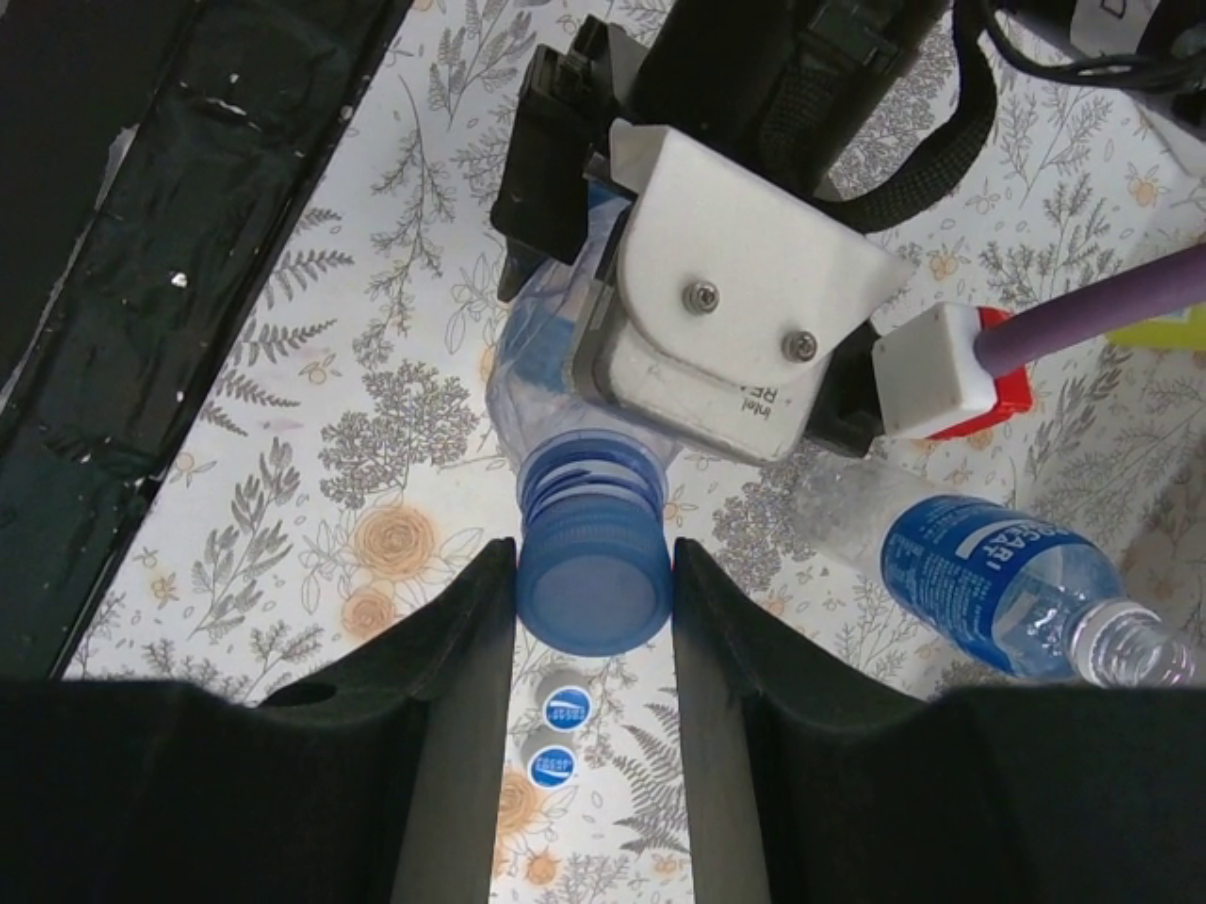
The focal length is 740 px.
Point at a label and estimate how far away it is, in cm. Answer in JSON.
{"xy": [952, 556], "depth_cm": 29.4}
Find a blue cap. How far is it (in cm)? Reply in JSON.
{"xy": [596, 588], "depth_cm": 13.6}
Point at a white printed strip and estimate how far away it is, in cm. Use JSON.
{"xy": [1095, 29], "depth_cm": 13.3}
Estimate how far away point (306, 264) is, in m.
0.336
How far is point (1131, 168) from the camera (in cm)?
43.0
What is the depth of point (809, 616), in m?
0.450
